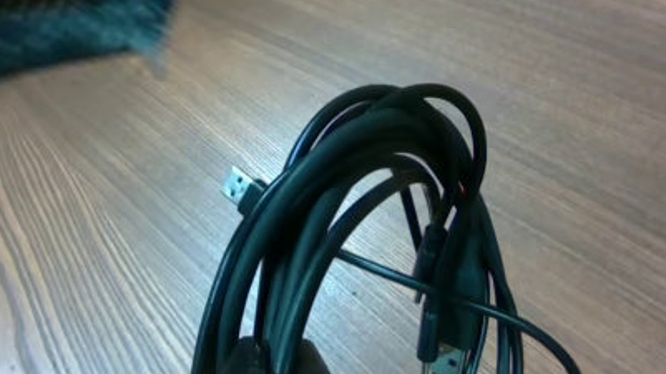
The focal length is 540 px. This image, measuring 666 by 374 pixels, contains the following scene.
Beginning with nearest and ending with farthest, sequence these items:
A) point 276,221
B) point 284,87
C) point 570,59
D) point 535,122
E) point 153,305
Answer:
point 276,221
point 153,305
point 535,122
point 570,59
point 284,87

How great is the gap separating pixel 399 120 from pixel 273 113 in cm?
40.1

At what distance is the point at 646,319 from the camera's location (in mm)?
354

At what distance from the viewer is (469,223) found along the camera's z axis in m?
0.152

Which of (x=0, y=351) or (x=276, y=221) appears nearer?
(x=276, y=221)

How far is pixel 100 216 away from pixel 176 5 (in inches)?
12.19

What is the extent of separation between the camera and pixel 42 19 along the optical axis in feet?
0.395

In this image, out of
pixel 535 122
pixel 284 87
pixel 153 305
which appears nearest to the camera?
pixel 153 305

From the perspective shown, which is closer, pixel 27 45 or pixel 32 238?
pixel 27 45

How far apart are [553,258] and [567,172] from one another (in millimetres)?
74

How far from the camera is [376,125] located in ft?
0.394

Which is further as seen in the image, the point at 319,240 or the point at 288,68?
the point at 288,68

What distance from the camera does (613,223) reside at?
39.3 cm

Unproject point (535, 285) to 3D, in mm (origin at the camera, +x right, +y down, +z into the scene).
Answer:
(134, 65, 379)

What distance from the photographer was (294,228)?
0.104 m

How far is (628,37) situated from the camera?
48.4 centimetres

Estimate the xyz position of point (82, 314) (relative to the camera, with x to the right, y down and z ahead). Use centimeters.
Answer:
(-20.7, 10.5, 42.8)

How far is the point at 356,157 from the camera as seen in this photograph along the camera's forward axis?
0.114m

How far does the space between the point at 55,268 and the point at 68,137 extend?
0.539ft

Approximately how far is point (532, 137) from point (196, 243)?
286 millimetres

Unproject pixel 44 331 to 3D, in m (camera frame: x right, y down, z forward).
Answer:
(-0.238, 0.120, 0.426)

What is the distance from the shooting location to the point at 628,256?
1.239ft

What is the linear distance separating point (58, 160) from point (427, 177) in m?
0.510
